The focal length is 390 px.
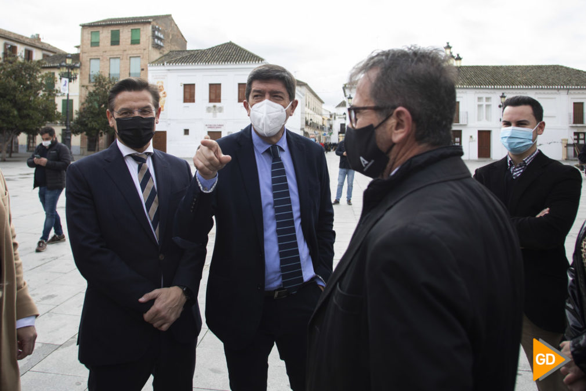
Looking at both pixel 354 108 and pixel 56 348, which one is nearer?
pixel 354 108

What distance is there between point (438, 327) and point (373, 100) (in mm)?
702

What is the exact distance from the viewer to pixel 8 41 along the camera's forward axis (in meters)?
41.1

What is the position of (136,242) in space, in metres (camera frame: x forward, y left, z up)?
(1.98, 0.79, -0.24)

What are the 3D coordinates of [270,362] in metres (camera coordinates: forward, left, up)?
(3.19, 0.18, -1.36)

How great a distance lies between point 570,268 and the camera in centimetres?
206

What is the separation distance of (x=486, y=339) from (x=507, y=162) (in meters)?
2.02

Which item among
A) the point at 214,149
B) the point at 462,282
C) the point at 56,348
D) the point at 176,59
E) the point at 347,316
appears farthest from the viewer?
the point at 176,59

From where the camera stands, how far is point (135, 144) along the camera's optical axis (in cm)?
215

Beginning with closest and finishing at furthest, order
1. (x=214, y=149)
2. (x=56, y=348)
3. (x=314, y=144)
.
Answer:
(x=214, y=149)
(x=314, y=144)
(x=56, y=348)

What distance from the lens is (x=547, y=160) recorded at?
2.50 metres

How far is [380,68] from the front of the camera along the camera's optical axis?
1.24m

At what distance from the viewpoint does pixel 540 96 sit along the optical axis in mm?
37750

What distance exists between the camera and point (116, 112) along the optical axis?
2.18 m

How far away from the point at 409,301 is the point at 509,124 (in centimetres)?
234

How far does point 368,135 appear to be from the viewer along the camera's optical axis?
1.30 m

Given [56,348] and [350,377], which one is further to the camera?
[56,348]

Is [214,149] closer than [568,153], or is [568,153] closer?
[214,149]

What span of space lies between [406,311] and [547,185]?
79.4 inches

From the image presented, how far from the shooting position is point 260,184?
7.07 feet

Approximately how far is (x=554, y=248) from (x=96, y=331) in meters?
2.59

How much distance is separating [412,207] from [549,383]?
74.6 inches

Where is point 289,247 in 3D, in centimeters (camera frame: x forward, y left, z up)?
(212, 2, -28)
